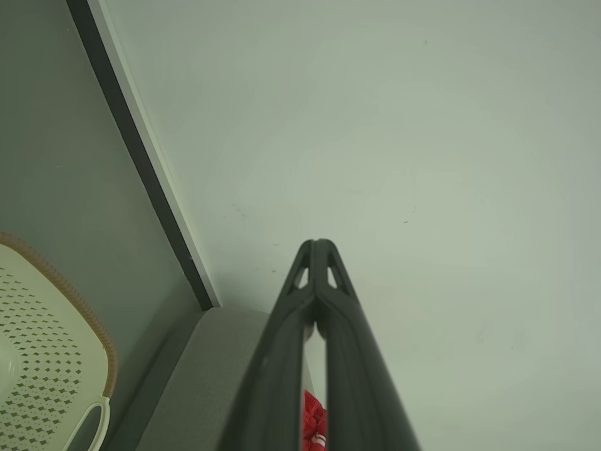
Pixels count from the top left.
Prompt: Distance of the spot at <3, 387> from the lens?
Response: Around 36.9 cm.

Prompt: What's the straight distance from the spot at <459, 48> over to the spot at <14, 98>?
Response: Around 58.1 cm.

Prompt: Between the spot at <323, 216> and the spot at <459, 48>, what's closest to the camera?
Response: The spot at <459, 48>.

